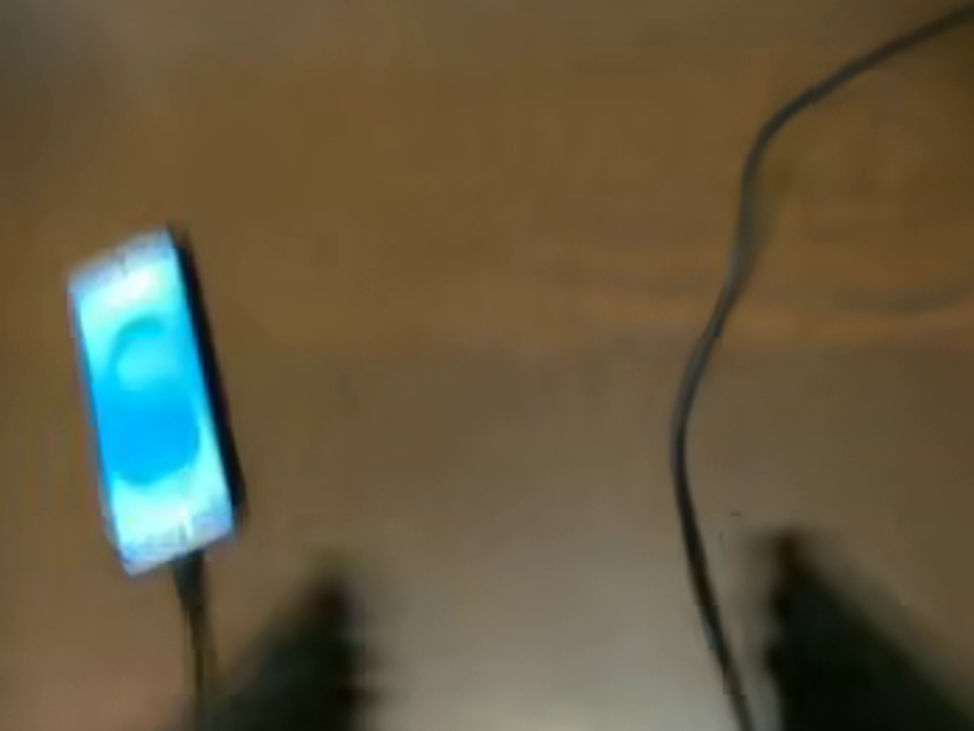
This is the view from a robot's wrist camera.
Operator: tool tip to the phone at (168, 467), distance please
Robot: Distance is 0.404m.
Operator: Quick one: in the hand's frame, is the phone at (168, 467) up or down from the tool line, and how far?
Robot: Move 0.192m down.
